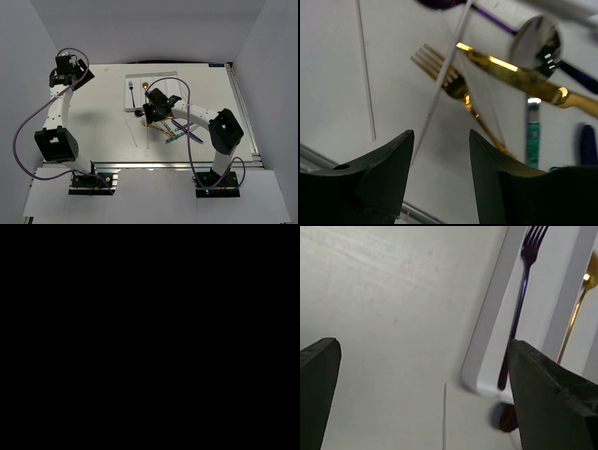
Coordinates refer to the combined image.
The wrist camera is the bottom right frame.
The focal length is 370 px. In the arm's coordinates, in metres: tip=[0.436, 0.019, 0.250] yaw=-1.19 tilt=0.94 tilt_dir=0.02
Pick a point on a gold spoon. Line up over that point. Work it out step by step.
Gold spoon: at (592, 273)
Spot straight below the gripper: (328, 316)
Gap right in the picture ~ 0.333 m
Gap up in the picture ~ 0.051 m
Picture right, in the arm's axes = (cos(yaw), sin(yaw)) = (cos(-1.19), sin(-1.19)) = (0.372, -0.928)
Picture up, in the arm's axes = (-sin(yaw), cos(yaw)) = (0.928, 0.372)
Move = gap right * picture right + gap up * picture up = 0.333 * (0.372, -0.928) + 0.051 * (0.928, 0.372) = (0.171, -0.290) m
Target = tip + move = (0.436, 0.019) + (0.171, -0.290) = (0.607, -0.271) m
Length of the move = sqrt(0.171**2 + (-0.290)**2) = 0.337 m
Lined up already (within 0.02 m)? 0.337 >= 0.02, so no
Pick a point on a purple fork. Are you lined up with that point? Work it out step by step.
Purple fork: at (521, 304)
Spot straight below the gripper: (328, 316)
Gap right in the picture ~ 0.225 m
Gap up in the picture ~ 0.011 m
Picture right, in the arm's axes = (cos(yaw), sin(yaw)) = (cos(-1.19), sin(-1.19)) = (0.372, -0.928)
Picture up, in the arm's axes = (-sin(yaw), cos(yaw)) = (0.928, 0.372)
Move = gap right * picture right + gap up * picture up = 0.225 * (0.372, -0.928) + 0.011 * (0.928, 0.372) = (0.094, -0.205) m
Target = tip + move = (0.436, 0.019) + (0.094, -0.205) = (0.530, -0.186) m
Length of the move = sqrt(0.094**2 + (-0.205)**2) = 0.226 m
Lined up (within 0.02 m)? 0.226 >= 0.02, so no
